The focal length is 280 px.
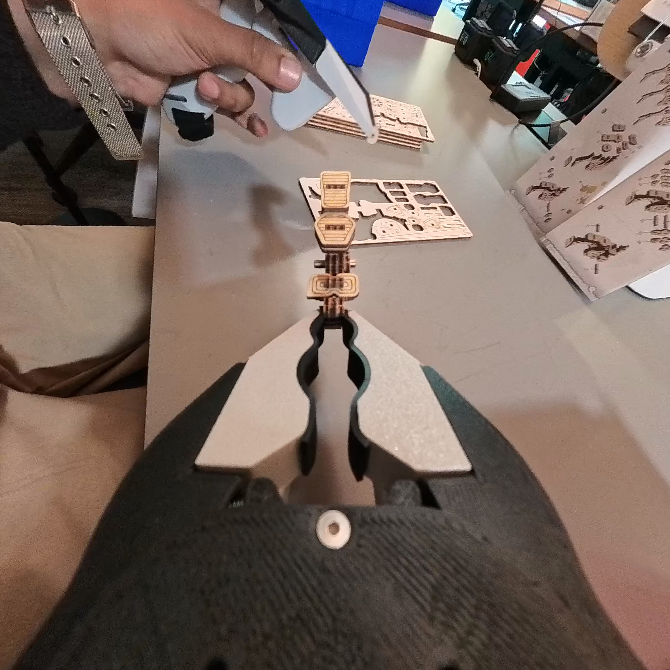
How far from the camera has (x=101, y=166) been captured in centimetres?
119.7

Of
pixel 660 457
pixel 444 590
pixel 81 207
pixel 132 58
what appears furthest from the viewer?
pixel 81 207

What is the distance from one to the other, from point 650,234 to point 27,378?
0.592 metres

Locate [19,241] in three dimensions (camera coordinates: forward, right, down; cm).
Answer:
(27.9, -31.4, -9.3)

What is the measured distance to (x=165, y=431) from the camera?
0.072 m

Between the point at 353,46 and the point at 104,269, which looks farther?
the point at 353,46

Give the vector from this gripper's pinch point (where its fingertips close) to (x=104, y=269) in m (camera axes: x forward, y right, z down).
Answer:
(0.148, -0.246, -0.056)

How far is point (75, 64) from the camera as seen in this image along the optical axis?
0.165 meters

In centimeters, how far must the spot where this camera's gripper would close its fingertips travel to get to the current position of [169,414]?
10.4

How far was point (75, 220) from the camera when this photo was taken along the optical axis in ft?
3.203

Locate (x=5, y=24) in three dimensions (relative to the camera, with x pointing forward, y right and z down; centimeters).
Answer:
(15.1, -17.7, -16.7)

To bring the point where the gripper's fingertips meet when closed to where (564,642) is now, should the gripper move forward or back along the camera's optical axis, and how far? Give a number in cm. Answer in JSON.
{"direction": "back", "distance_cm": 11.4}

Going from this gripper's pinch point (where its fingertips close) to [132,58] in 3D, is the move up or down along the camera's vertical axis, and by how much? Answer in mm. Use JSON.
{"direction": "up", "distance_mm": 158}

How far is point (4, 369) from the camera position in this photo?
0.829 feet

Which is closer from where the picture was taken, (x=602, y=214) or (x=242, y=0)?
(x=242, y=0)

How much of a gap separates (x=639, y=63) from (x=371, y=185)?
0.915 feet

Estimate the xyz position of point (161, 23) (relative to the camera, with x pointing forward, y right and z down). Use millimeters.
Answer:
(165, -102, -183)

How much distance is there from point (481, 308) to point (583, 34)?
2.160 m

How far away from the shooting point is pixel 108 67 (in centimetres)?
18.0

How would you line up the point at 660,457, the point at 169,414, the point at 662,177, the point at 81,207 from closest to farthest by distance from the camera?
1. the point at 169,414
2. the point at 660,457
3. the point at 662,177
4. the point at 81,207

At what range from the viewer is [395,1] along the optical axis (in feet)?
2.382

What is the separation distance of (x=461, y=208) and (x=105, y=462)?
1.353 ft

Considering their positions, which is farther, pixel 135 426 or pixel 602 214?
pixel 602 214

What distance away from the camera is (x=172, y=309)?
0.588 feet

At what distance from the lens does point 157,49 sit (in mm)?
172

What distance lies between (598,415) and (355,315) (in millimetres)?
228

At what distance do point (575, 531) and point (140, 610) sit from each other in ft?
0.751
